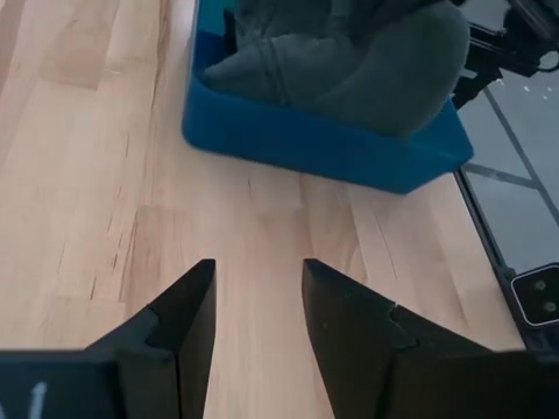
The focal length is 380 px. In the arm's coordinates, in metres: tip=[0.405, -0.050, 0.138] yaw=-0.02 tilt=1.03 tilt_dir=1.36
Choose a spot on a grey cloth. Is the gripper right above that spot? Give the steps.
Grey cloth: at (352, 59)
Going straight down, the gripper lands at: (171, 386)
Gap right in the picture ≈ 0.094 m
Gap up in the picture ≈ 0.209 m
Picture right, in the arm's axes = (cos(yaw), sin(yaw)) = (cos(-0.02), sin(-0.02)) = (1.000, -0.020)
Picture up, in the arm's axes = (-sin(yaw), cos(yaw)) = (0.020, 1.000)
Move = gap right × picture right + gap up × picture up = 0.094 × (1.000, -0.020) + 0.209 × (0.020, 1.000) = (0.098, 0.207) m
Goal = tip + move = (0.405, -0.050) + (0.098, 0.207) = (0.503, 0.157) m
Distance to move = √(0.098² + 0.207²) = 0.229 m
Lined up (within 0.02 m)? 0.229 ≥ 0.02, so no
